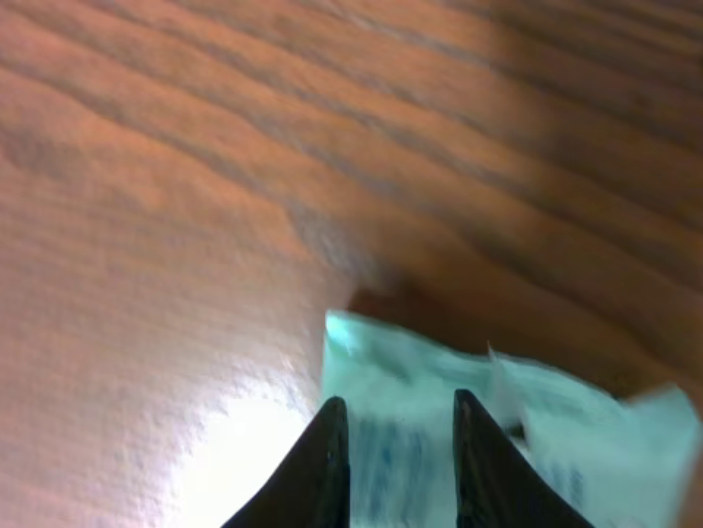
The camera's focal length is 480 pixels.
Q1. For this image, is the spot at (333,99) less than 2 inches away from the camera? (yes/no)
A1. No

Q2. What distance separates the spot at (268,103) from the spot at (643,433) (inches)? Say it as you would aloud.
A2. Five inches

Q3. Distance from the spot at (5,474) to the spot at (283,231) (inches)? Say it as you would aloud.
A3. Four inches

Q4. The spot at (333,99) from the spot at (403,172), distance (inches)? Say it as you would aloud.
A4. One inch

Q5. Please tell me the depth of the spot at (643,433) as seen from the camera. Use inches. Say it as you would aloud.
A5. Four inches

